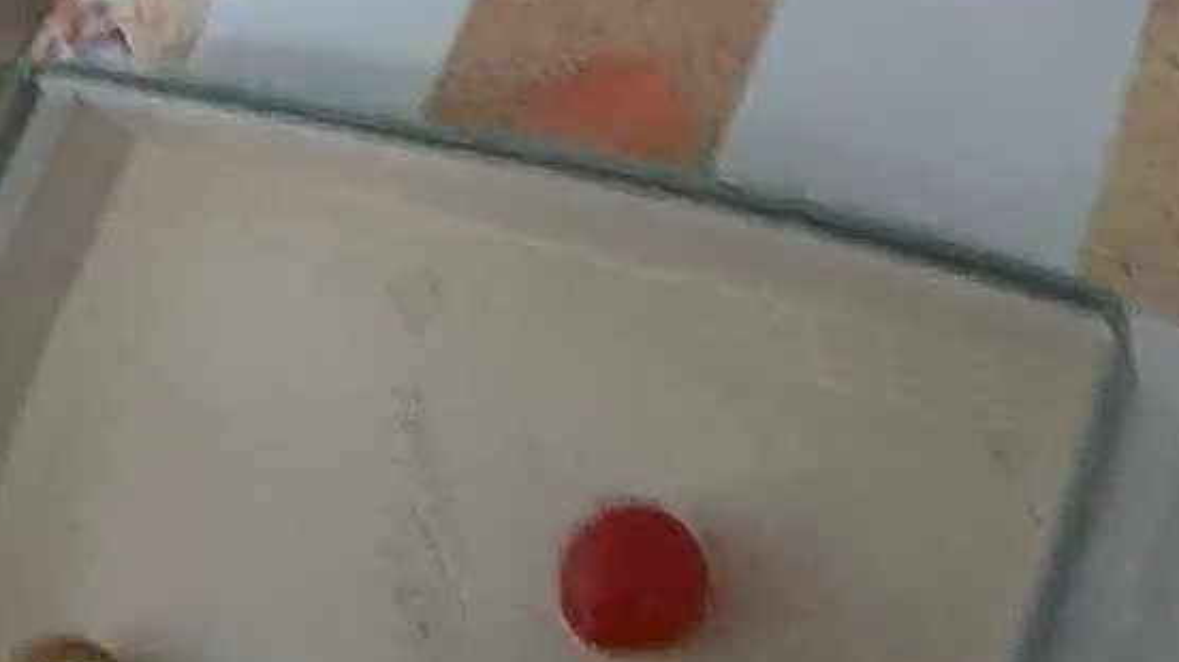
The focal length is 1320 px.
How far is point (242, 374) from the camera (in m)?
0.23
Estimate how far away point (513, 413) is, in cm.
20.8
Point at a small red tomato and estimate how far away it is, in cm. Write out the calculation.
Position in the image: (637, 584)
Opposite edges: (558, 577), (710, 577)
Apparent size = 710 - 558 = 152 px
True size ≈ 2.1 cm
Depth = focal length * true size / apparent size = 1320 * 2.1 / 152 = 18.2 cm
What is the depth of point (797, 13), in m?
0.22
